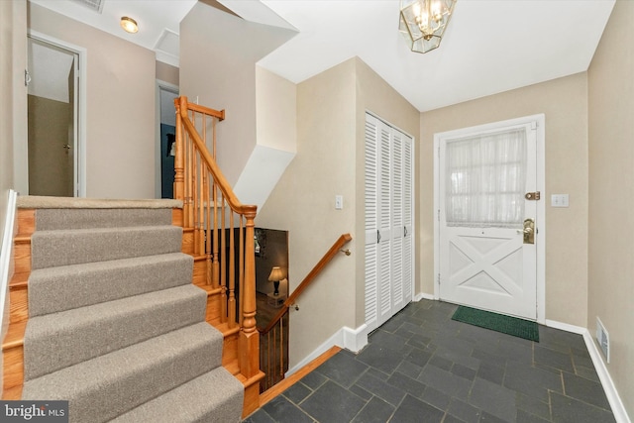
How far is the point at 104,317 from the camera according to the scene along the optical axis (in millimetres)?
1361

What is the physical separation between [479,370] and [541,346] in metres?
0.80

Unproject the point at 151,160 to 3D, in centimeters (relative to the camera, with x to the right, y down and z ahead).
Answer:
(-239, -73, 371)

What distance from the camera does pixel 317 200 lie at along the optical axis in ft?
8.41

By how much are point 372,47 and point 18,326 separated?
2.87 m

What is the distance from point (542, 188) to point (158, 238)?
359 cm

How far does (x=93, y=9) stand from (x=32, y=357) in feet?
12.3

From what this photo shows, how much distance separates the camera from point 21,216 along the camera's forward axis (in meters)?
1.58

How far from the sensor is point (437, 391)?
5.64ft

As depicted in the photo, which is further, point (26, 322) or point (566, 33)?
point (566, 33)

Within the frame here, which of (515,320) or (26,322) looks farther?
(515,320)

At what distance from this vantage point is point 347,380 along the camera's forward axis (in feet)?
6.00

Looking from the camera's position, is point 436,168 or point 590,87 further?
point 436,168

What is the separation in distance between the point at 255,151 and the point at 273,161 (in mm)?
292

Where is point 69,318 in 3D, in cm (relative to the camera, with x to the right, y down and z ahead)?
(-128, 55, 134)

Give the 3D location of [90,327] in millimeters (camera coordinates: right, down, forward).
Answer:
(-1149, 588, 1312)

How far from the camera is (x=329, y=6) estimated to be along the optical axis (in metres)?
1.72

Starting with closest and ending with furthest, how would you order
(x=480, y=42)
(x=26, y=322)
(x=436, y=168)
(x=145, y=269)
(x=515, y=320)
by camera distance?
(x=26, y=322) < (x=145, y=269) < (x=480, y=42) < (x=515, y=320) < (x=436, y=168)

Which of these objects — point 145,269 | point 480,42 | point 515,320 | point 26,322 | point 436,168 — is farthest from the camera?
point 436,168

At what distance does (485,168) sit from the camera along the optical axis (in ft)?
9.77

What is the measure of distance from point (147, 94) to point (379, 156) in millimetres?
3410

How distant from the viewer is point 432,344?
90.6 inches

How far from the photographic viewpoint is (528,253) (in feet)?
8.95
